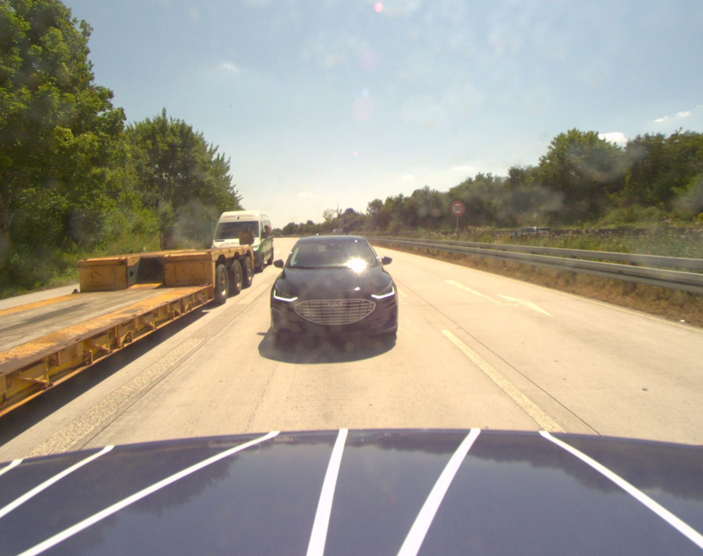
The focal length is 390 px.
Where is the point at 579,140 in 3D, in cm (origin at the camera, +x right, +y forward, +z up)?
(2081, 3485, 1264)

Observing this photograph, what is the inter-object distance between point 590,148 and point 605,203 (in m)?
6.35

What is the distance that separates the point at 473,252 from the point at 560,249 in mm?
4380

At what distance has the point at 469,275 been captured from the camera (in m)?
13.4

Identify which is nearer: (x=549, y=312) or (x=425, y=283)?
(x=549, y=312)

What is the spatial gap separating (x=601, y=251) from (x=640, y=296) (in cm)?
305

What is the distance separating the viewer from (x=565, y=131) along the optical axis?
37826mm

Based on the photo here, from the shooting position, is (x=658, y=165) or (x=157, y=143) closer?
(x=658, y=165)

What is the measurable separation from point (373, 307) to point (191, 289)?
15.0 ft

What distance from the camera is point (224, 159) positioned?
42.3 metres

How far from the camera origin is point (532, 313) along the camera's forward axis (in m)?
7.55

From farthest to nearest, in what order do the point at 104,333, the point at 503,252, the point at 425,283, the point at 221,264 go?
1. the point at 503,252
2. the point at 425,283
3. the point at 221,264
4. the point at 104,333

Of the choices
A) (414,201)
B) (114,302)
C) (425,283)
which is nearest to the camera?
(114,302)

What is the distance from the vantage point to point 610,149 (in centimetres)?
3399

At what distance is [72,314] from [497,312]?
7.43 meters

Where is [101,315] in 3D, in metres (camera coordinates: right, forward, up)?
(-3.82, 5.95, -0.54)

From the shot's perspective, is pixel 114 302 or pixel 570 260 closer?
pixel 114 302

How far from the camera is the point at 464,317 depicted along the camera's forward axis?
7418 mm

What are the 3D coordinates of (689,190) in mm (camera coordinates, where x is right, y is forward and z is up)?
(21793, 25147, 5694)

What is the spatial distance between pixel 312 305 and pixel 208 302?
12.6ft

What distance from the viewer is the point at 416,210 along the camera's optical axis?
253 feet

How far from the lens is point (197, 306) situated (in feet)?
23.6

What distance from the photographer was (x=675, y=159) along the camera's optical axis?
88.1 feet
